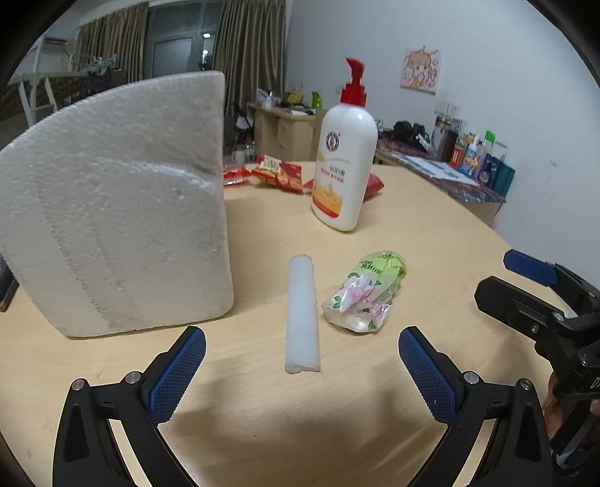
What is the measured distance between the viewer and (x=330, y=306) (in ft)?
0.532

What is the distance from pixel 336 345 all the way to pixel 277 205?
0.695 ft

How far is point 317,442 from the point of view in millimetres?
105

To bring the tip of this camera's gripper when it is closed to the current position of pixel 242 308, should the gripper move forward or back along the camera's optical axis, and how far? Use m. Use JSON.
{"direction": "forward", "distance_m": 0.047}

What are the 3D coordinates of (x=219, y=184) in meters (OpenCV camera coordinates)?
(-0.041, -0.038, 0.107)

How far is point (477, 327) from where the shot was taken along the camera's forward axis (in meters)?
0.179

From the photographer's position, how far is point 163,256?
0.112 m

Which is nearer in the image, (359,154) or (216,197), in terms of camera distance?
(216,197)

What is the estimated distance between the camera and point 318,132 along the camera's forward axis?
1.030 m

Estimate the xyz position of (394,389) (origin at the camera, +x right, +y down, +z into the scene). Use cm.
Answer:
(6.6, 9.1, 13.4)

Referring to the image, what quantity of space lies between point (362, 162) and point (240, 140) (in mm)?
2931

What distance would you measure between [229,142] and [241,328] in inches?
122.76

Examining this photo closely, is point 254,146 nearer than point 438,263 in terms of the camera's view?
No

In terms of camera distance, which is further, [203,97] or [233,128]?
[233,128]

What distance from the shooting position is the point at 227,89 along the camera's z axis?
248.3 centimetres

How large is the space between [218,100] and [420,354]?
139mm

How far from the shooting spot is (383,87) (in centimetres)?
120.4

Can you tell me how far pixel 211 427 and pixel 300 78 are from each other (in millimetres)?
3199

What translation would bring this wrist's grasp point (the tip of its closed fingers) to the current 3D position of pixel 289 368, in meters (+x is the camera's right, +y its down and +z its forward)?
(-0.008, 0.037, 0.010)

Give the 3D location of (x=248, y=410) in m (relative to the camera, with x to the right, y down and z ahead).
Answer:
(-0.033, 0.092, 0.118)

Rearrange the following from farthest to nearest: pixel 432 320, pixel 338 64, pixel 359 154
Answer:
pixel 338 64 > pixel 359 154 > pixel 432 320

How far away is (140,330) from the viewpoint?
0.474 ft

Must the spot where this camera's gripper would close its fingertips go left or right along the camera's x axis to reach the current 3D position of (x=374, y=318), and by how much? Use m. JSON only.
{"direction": "right", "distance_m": 0.055}

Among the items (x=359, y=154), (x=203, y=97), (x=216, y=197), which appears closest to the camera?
(x=203, y=97)

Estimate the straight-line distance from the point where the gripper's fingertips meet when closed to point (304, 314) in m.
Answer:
0.039

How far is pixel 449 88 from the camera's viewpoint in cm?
77.5

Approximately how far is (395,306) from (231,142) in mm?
3102
